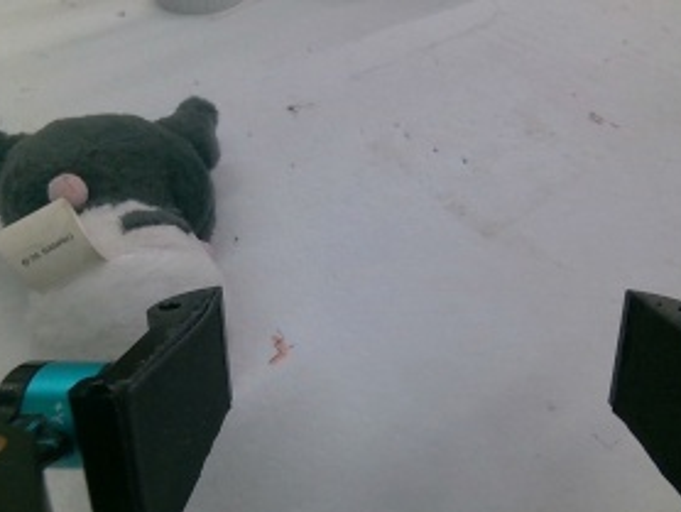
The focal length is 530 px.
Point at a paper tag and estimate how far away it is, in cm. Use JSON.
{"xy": [42, 243], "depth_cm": 11.8}
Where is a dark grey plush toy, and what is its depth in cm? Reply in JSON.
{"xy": [96, 160], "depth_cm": 15.0}
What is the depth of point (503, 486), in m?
0.14
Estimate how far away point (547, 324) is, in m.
0.18
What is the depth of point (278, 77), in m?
0.28
